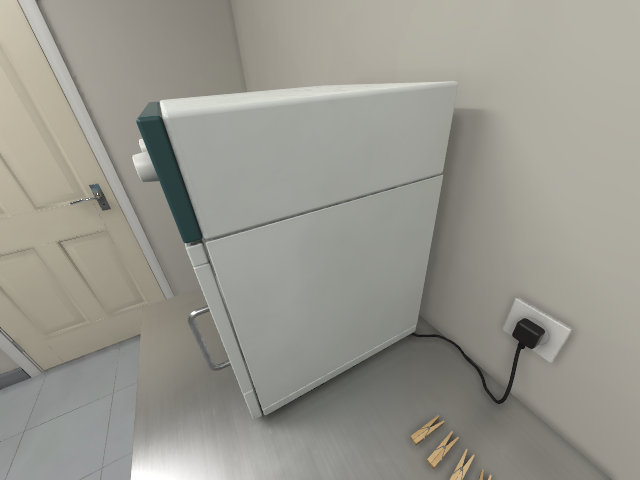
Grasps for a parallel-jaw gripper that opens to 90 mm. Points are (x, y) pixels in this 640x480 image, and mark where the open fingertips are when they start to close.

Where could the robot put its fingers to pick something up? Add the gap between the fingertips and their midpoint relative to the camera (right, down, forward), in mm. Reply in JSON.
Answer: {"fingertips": [[433, 439], [453, 460]], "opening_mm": 38, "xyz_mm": [217, 371, 471]}

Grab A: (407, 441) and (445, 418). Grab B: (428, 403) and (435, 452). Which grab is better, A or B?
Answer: A

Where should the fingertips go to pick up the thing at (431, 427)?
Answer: [[419, 419], [435, 440]]

